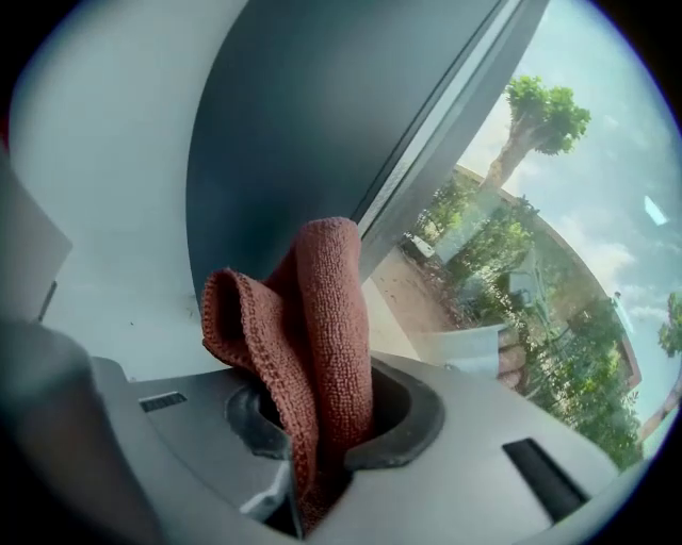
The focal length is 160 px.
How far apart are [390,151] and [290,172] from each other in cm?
7.0

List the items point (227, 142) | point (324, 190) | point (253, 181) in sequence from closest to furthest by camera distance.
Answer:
point (227, 142) < point (253, 181) < point (324, 190)

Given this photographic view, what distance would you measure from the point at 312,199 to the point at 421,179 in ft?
0.29

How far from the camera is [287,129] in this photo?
0.07m

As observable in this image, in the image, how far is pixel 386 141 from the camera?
89mm

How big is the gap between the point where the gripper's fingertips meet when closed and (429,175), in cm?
15.1

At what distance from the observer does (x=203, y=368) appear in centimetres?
11.9

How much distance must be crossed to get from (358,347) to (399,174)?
122mm

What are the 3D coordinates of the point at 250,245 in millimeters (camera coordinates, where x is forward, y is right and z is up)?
(108, -65, 17)

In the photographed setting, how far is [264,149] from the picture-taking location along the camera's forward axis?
71mm

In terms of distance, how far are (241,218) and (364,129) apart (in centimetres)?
9.6

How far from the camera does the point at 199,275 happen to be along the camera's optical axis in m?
0.10

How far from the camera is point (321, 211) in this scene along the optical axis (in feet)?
0.37

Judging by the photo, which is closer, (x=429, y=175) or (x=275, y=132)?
(x=275, y=132)

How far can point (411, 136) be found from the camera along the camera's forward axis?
0.297 feet

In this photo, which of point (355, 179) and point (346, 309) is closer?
point (346, 309)

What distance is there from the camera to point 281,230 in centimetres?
11.1

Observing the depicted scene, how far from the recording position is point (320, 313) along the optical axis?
60 mm

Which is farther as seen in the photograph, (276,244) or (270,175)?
(276,244)

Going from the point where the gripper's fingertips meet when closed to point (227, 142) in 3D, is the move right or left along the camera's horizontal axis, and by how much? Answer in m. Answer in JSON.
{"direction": "left", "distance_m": 0.050}

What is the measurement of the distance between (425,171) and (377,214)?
5.4 centimetres

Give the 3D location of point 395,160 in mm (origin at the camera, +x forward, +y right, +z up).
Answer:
(101, 40, 79)

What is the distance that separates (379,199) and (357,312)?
3.82 inches

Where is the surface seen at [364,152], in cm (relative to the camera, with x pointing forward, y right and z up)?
(9.1, 1.6, 7.5)

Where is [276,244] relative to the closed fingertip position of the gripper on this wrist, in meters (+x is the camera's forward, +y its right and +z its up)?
(0.011, -0.041, 0.071)

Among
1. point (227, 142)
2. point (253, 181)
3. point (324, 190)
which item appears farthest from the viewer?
point (324, 190)
